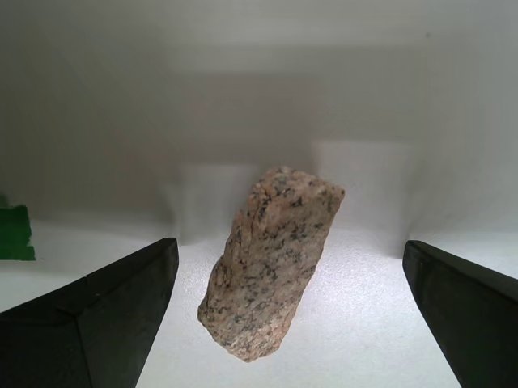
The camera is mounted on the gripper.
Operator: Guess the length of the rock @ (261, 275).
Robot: 5.6 cm
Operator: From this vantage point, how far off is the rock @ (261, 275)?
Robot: 8.2 cm
